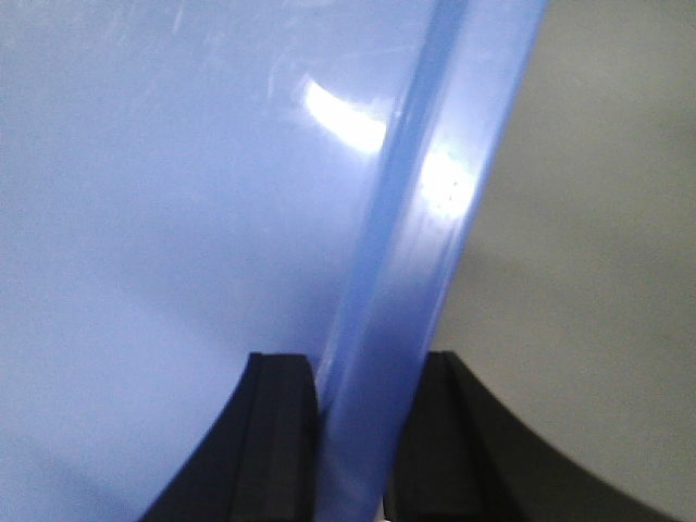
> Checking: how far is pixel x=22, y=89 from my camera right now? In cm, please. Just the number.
16.1
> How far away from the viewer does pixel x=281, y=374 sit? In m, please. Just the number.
0.100
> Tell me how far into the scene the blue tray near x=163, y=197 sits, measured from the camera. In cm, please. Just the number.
16.0
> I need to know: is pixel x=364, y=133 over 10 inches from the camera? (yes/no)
No.
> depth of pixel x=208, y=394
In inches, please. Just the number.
6.6
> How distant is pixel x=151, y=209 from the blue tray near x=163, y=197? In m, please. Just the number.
0.005
